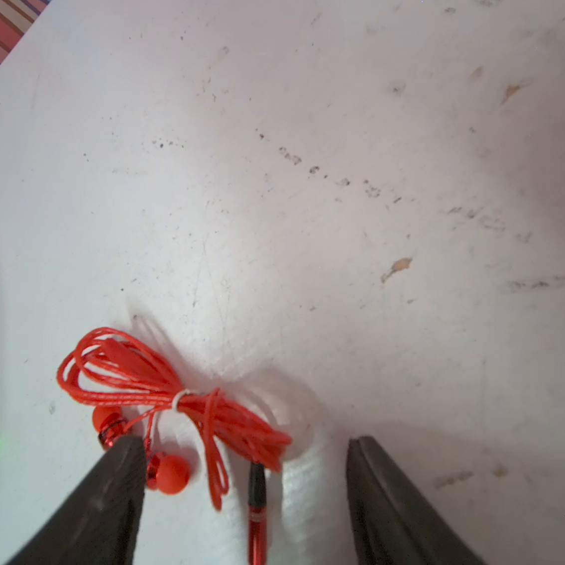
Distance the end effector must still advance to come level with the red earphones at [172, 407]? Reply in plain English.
Still 27 millimetres.

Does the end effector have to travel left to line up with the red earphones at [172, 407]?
yes

